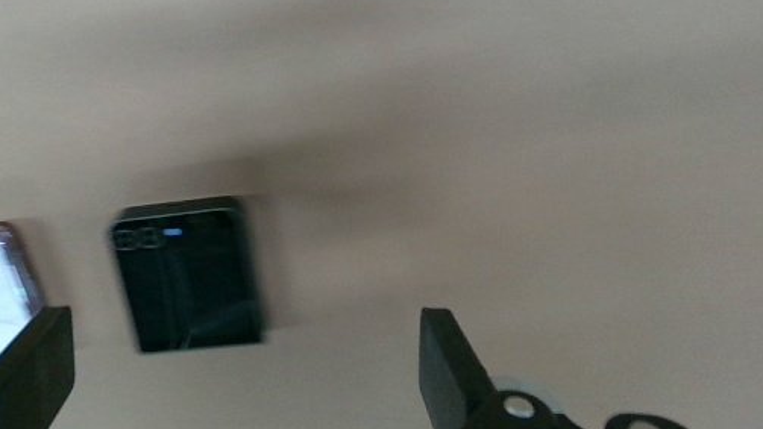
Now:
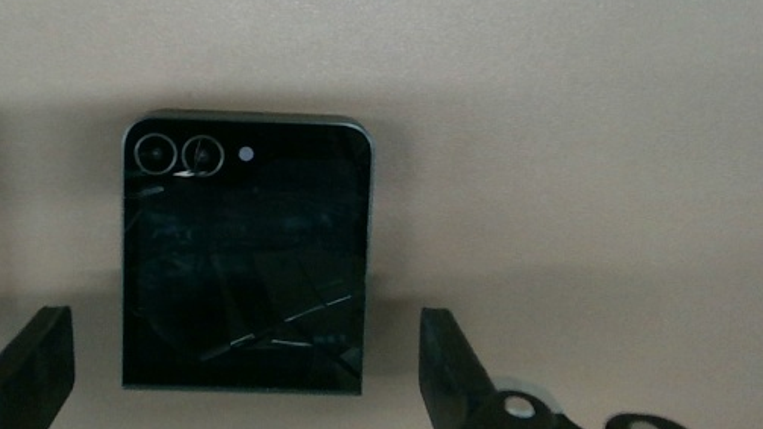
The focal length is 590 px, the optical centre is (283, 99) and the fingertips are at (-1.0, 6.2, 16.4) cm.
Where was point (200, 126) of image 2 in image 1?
[143, 222]
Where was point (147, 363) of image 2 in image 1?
[151, 341]
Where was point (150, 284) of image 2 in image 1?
[141, 301]
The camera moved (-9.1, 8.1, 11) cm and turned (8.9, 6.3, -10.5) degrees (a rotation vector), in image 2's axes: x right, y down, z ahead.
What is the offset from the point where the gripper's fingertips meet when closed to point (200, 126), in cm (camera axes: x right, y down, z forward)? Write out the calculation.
In image 1: (143, 222)
Lens distortion: small
Without the rotation = (143, 222) rotated by (-8.9, -6.3, 10.5) degrees = (34, 291)
Shift in x = 34 - 200 = -166 px
Pixels from centre = 34 - 283 = -249 px
Depth = (focal length * move right - pixels from centre * move ahead) / shift = (590 * (-9.1) - (-249) * 11) / (-166) = (-5369 - (-2739)) / (-166) = -2630 / (-166) = 15.8 cm
Right of the camera = (x - centre x) * depth / focal length = (200 - 283) * 15.8 / 590 = -2.2 cm
Down from the camera = (y - centre y) * depth / focal length = (126 - 99) * 15.8 / 590 = 0.7 cm
Offset = (right, down, depth) - fingertips = (-2.2, 0.7, 15.8) - (-1.0, 6.2, 16.4) = (-1.2, -5.5, -0.6) cm
Is that point where the fingertips would close? no
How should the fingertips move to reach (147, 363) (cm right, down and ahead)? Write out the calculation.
In image 1: (151, 341)
Lens distortion: small
Without the rotation = (151, 341) rotated by (-8.9, -6.3, 10.5) degrees = (11, 429)
Shift in x = 11 - 147 = -136 px
Pixels from centre = 11 - 283 = -272 px
Depth = (focal length * move right - pixels from centre * move ahead) / shift = (590 * (-9.1) - (-272) * 11) / (-136) = (-5369 - (-2992)) / (-136) = -2377 / (-136) = 17.5 cm
Right of the camera = (x - centre x) * depth / focal length = (147 - 283) * 17.5 / 590 = -4.0 cm
Down from the camera = (y - centre y) * depth / focal length = (363 - 99) * 17.5 / 590 = 7.8 cm
Offset = (right, down, depth) - fingertips = (-4.0, 7.8, 17.5) - (-1.0, 6.2, 16.4) = (-3.0, 1.6, 1.1) cm
Is that point where the fingertips would close? maybe
